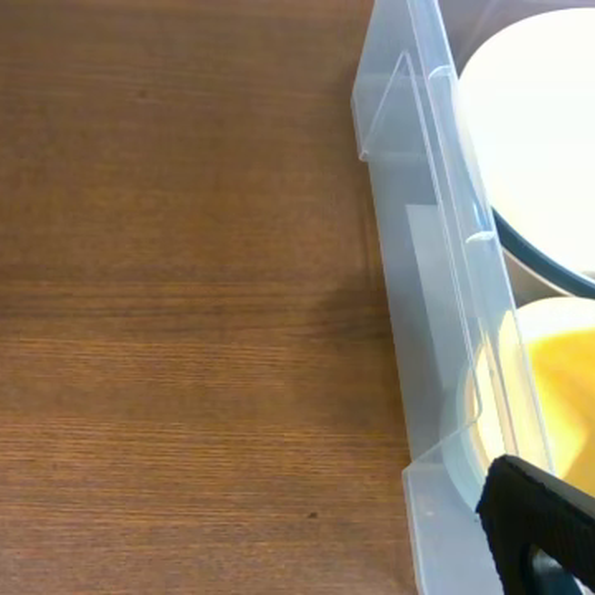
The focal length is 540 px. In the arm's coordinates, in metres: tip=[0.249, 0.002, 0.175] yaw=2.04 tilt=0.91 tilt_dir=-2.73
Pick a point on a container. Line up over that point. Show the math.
Container: at (456, 339)
Where the gripper would land: (201, 532)
Offset right in the image ≈ 0.096 m
Offset up in the image ≈ 0.068 m
Image right, in the arm's axes = (cos(yaw), sin(yaw)) = (cos(2.04), sin(2.04)) = (-0.452, 0.892)
Image up, in the arm's axes = (-sin(yaw), cos(yaw)) = (-0.892, -0.452)
Move = offset right · image right + offset up · image up = 0.096 · (-0.452, 0.892) + 0.068 · (-0.892, -0.452) = (-0.104, 0.055) m
New position = tip + move = (0.249, 0.002) + (-0.104, 0.055) = (0.145, 0.057) m
Distance to move = √((-0.104)² + 0.055²) = 0.118 m
Lined up before the move (within 0.02 m)? 0.118 ≥ 0.02, so no
